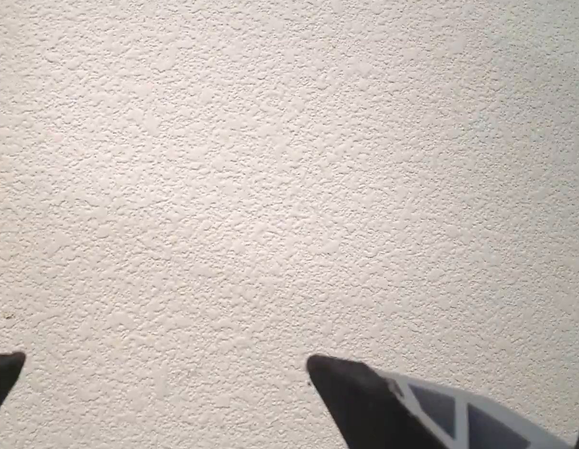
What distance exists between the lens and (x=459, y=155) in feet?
1.010

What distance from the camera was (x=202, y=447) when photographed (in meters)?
0.255

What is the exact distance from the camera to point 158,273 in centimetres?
25.8

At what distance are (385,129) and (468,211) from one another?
71 mm

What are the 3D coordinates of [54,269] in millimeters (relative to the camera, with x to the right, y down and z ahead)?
(-130, 25, 244)

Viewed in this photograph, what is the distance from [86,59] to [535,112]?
288 mm

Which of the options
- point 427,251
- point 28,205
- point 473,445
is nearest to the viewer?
point 473,445

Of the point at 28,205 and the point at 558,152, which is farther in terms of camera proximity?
the point at 558,152

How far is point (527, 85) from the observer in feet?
1.068

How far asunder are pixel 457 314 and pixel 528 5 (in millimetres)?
218

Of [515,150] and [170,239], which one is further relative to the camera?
[515,150]

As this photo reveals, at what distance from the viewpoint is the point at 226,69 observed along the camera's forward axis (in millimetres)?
278

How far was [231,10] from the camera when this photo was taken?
0.283 meters

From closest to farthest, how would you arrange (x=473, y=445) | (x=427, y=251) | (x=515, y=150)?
1. (x=473, y=445)
2. (x=427, y=251)
3. (x=515, y=150)

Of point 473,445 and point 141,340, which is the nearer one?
point 473,445

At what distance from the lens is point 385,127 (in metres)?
0.298

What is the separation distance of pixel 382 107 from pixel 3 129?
0.752 ft

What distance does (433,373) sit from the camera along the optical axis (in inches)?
11.46

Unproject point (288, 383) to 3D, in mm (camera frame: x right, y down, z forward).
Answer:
(2, 91, 270)

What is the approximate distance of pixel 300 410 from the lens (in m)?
0.270

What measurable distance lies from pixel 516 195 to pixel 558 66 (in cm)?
10.1

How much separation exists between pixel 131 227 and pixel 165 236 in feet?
0.068

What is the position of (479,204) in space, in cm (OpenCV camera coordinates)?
(11.8, -1.2, 30.8)
